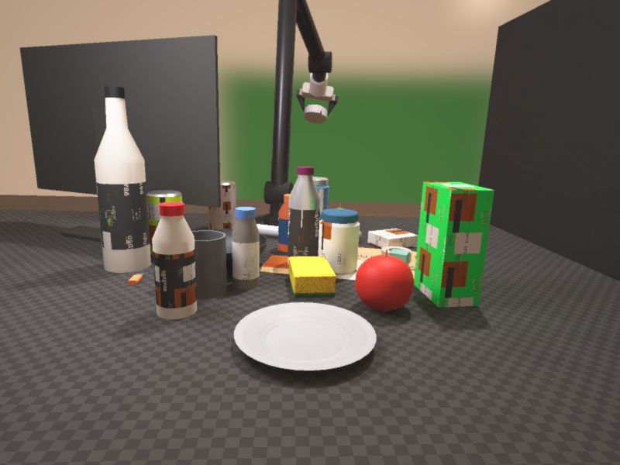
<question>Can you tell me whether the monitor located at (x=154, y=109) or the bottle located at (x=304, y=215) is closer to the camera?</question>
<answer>bottle</answer>
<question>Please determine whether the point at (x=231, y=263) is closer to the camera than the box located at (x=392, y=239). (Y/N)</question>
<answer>Y.</answer>
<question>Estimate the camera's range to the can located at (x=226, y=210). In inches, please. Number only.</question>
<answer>37.3</answer>
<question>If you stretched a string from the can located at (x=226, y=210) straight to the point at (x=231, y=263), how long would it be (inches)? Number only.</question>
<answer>12.0</answer>
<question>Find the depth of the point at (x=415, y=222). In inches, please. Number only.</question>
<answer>46.3</answer>
